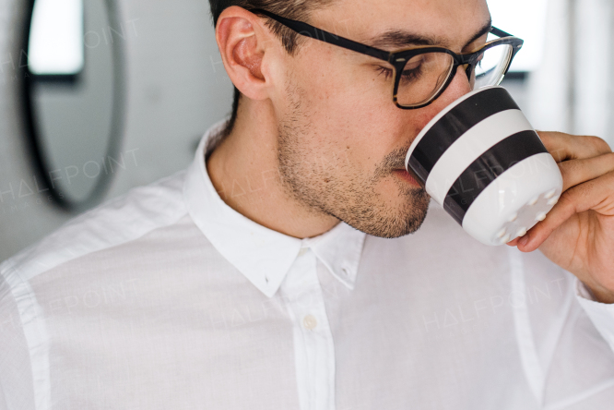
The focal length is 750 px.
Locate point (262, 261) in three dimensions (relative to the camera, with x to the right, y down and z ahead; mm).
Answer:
(-52, 68, 952)

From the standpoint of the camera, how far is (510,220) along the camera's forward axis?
71 cm

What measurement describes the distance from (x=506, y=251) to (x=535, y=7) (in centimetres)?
360

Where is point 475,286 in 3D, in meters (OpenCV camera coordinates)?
(0.23, 0.11, 1.03)

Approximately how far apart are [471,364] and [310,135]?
38 cm

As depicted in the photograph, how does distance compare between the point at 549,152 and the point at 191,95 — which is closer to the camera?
the point at 549,152

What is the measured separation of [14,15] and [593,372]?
213 cm

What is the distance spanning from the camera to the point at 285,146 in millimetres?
937

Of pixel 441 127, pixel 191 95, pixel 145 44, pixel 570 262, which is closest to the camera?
pixel 441 127

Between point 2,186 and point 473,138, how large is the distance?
2037 millimetres

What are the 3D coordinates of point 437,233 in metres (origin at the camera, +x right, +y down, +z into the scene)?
(0.19, 0.04, 1.07)

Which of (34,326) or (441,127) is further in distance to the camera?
(34,326)

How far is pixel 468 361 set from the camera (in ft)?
3.28

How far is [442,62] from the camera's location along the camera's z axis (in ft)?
2.69

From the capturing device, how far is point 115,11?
3.18 m

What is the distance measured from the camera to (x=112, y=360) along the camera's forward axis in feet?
3.02

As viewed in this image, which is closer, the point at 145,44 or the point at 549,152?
the point at 549,152

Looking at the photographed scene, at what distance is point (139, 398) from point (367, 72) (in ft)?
1.49

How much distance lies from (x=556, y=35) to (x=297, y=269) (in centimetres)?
361

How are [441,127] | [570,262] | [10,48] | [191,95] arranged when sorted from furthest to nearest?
[191,95]
[10,48]
[570,262]
[441,127]

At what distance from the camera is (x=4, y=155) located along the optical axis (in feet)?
7.99

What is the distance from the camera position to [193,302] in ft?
3.12

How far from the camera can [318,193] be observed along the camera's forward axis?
2.98 feet
